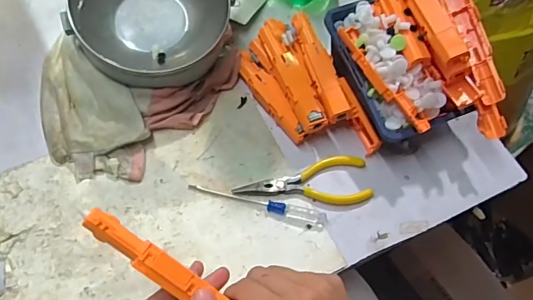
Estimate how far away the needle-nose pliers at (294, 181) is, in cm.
41.5
